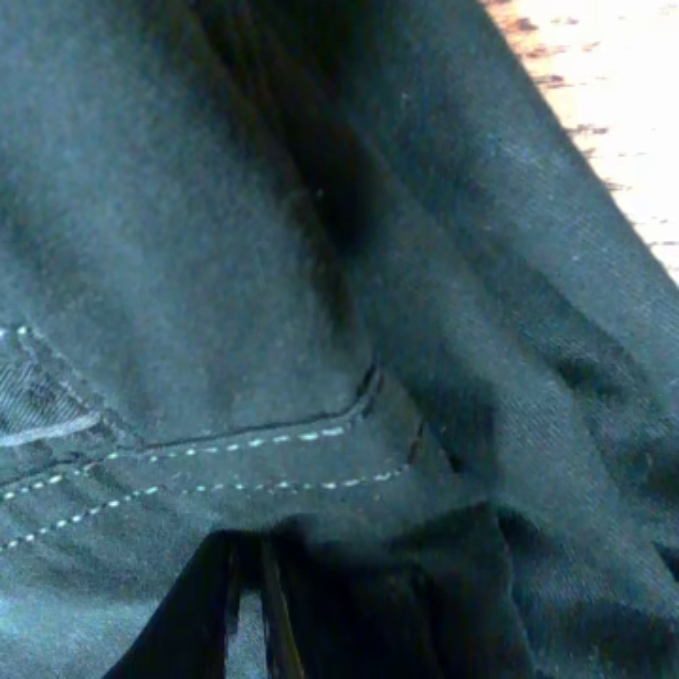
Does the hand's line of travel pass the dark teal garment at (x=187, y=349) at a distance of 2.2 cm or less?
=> No.
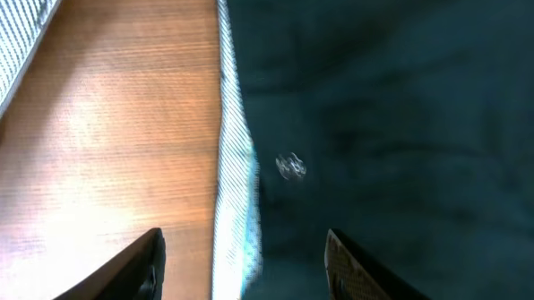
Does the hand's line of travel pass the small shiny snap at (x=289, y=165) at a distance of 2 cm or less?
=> No.
